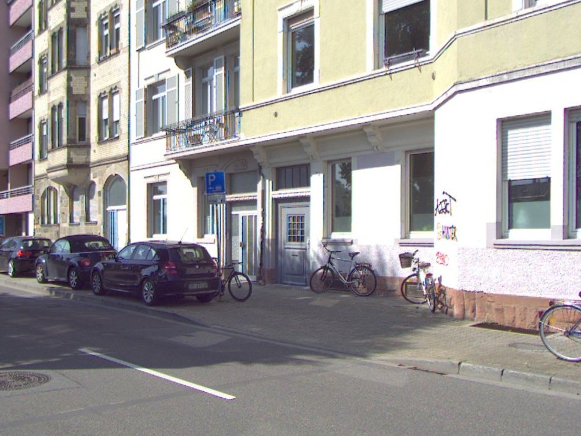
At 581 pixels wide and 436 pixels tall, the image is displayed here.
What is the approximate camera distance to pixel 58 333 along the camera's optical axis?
8721mm

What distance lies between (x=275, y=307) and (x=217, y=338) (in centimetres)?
327

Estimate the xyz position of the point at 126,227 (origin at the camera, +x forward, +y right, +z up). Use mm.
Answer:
(23169, -6624, -350)

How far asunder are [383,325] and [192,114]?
1219 cm

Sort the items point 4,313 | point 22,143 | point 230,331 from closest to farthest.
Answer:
point 230,331 → point 4,313 → point 22,143

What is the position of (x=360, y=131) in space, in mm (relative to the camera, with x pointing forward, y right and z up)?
(15193, 1686, 2045)

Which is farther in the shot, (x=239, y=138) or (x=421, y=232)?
(x=239, y=138)

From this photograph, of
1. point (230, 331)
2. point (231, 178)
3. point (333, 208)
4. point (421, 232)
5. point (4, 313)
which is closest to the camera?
point (230, 331)

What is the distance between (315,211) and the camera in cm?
1627

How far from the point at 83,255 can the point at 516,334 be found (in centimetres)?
1118

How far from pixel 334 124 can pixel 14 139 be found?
26972 mm

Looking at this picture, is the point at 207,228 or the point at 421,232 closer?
the point at 421,232

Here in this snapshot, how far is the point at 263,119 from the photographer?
16.5 m

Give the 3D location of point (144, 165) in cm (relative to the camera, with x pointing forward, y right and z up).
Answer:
(2225, -565, 197)

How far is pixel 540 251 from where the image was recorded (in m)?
10.4

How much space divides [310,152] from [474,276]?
6371 mm

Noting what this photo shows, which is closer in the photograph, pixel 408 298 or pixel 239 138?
pixel 408 298

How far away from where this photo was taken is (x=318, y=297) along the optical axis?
13592 millimetres

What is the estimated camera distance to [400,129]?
567 inches

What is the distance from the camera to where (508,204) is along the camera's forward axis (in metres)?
11.2

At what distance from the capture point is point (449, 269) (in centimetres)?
1178

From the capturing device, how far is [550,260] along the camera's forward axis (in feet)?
33.8

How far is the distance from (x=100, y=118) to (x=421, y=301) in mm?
17644
